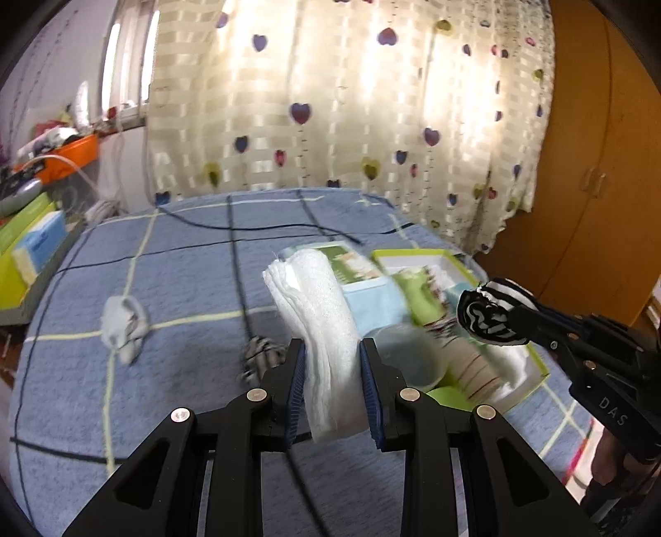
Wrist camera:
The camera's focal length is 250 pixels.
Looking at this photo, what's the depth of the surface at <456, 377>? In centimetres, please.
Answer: 21.3cm.
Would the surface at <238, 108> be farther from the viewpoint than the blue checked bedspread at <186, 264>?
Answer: Yes.
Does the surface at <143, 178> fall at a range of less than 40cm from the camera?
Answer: No.
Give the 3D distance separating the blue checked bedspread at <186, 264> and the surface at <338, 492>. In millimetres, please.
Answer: 344mm.
